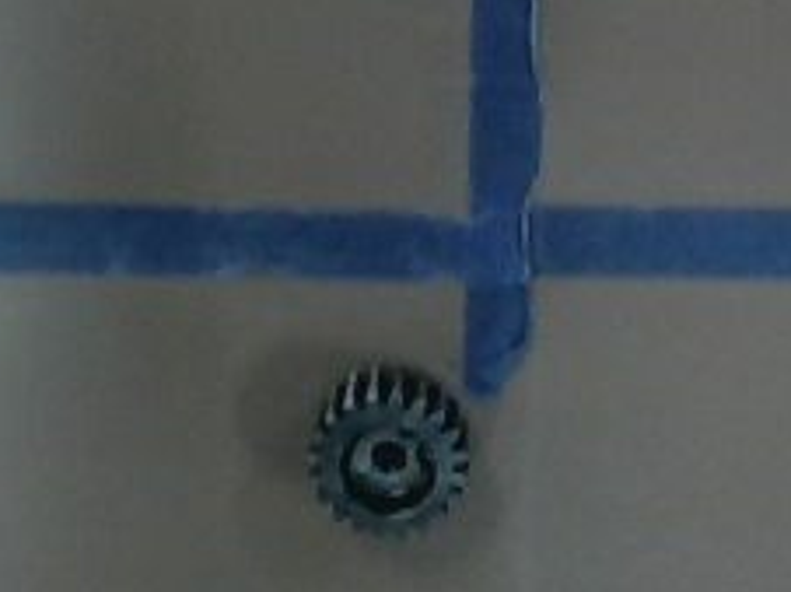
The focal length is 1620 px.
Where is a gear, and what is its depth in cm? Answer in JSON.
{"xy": [393, 457], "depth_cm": 22.2}
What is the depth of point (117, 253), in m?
0.22
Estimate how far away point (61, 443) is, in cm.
22.8
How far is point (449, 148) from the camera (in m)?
0.22
